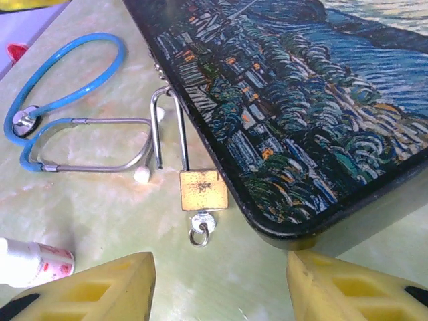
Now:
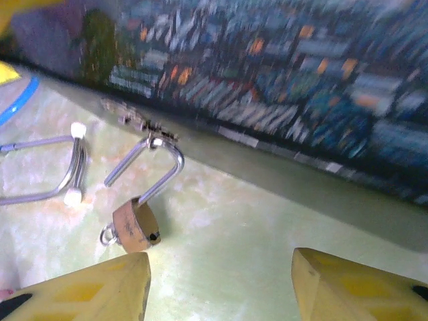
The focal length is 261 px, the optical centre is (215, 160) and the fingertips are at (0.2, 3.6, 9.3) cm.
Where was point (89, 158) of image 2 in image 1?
[161, 143]
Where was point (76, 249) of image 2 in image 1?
[138, 223]
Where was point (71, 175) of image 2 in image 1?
[143, 156]
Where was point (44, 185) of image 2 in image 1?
[111, 160]
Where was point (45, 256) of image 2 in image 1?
[104, 225]
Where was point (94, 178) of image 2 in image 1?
[164, 161]
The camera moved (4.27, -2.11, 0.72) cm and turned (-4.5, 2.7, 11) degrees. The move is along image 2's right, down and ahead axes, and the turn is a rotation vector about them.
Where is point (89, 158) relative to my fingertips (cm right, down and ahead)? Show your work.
Match in image 1: (161, 143)
Lens distortion: small
Corrected for the turn = (161, 143) rotated by (4.5, -2.7, -11) degrees = (143, 134)
Shift in x = 143 − 89 = 54 px
Pixels from centre = 143 − 215 = -72 px
Depth = (focal length × move right − pixels from centre × move ahead) / shift = (261 × 4.27 − (-72) × 0.72) / 54 = (1114.47 − (-51.84)) / 54 = 1166.31 / 54 = 21.6 cm
Right of the camera = (x − centre x) × depth / focal length = (89 − 215) × 21.6 / 261 = -10.4 cm
Down from the camera = (y − centre y) × depth / focal length = (158 − 160) × 21.6 / 261 = -0.2 cm
From the fingertips = (right, down, depth) − fingertips = (-10.4, -0.2, 21.6) − (0.2, 3.6, 9.3) = (-10.6, -3.8, 12.3) cm
Would closing now pinch that exact spot? no
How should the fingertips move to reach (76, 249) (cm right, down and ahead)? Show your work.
Match in image 1: (138, 223)
Lens distortion: small
Corrected for the turn = (138, 223) rotated by (4.5, -2.7, -11) degrees = (138, 217)
Shift in x = 138 − 76 = 62 px
Pixels from centre = 138 − 215 = -77 px
Depth = (focal length × move right − pixels from centre × move ahead) / shift = (261 × 4.27 − (-77) × 0.72) / 62 = (1114.47 − (-55.44)) / 62 = 1169.91 / 62 = 18.9 cm
Right of the camera = (x − centre x) × depth / focal length = (76 − 215) × 18.9 / 261 = -10.1 cm
Down from the camera = (y − centre y) × depth / focal length = (249 − 160) × 18.9 / 261 = 6.4 cm
From the fingertips = (right, down, depth) − fingertips = (-10.1, 6.4, 18.9) − (0.2, 3.6, 9.3) = (-10.3, 2.8, 9.6) cm
Would closing now pinch that exact spot? no
